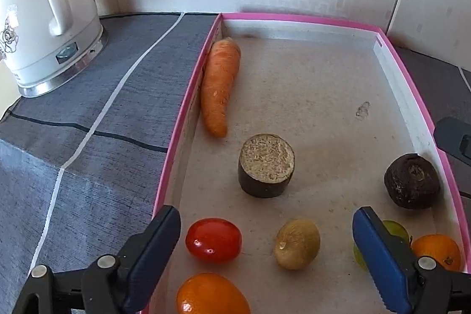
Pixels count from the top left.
**Relative to the orange fruit located at x=212, y=307, is the pink-rimmed tray located at x=330, y=86 on the left or the right in the image?**
right

**In camera terms, the target is the pink-rimmed tray located at x=330, y=86: what left/right, up/down and forward/back move should the red tomato located at x=212, y=240 make to get there? (in meters)**
right by 0.09 metres, then up by 0.10 metres, then forward by 0.11 metres

**Which 3D move takes the pink-rimmed tray located at x=330, y=86 to the carrot located at x=222, y=68, stated as camera left/right, up/down and forward/back distances? (in meters)**
left by 0.10 metres, then up by 0.01 metres, then back by 0.03 metres

**Toward the pink-rimmed tray located at x=330, y=86: does the orange fruit located at x=212, y=307 go closer to the camera or farther from the camera?**
farther

**Does the carrot measure more than 0.011 metres in width? Return a boolean.**
true

